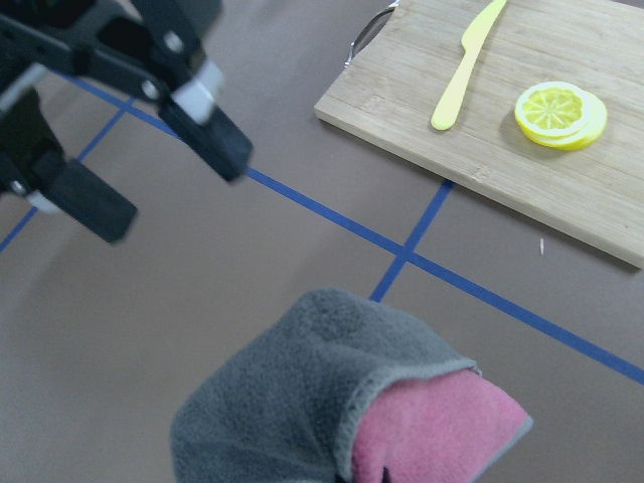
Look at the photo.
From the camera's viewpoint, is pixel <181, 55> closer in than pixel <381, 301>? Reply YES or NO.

YES

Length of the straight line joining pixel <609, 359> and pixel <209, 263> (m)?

0.345 m

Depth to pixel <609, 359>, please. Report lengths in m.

0.339 m

